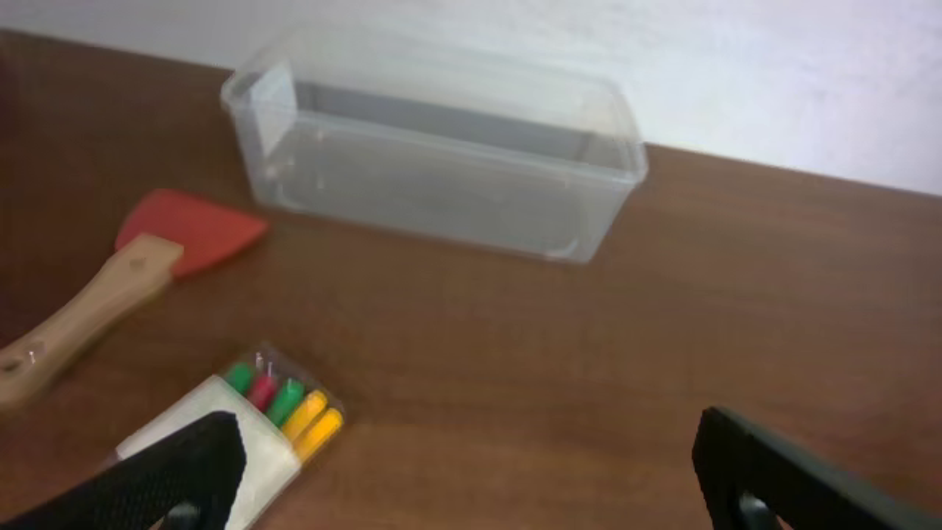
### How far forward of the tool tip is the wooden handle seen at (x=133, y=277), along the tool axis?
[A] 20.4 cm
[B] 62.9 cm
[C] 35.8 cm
[A]

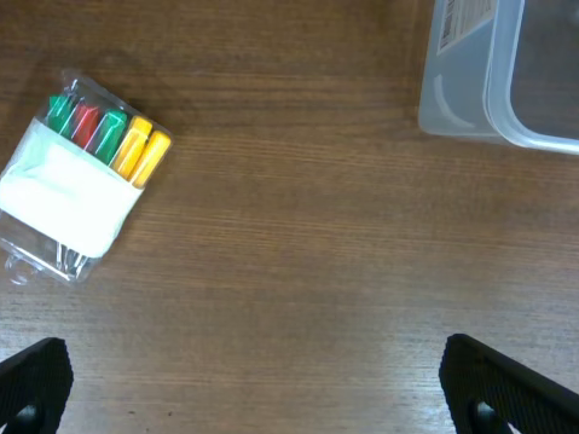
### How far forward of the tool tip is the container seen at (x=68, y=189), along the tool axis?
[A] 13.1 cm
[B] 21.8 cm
[A]

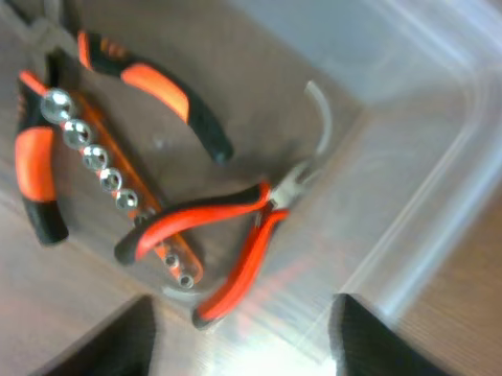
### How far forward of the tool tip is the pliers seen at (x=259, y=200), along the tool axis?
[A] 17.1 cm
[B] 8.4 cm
[B]

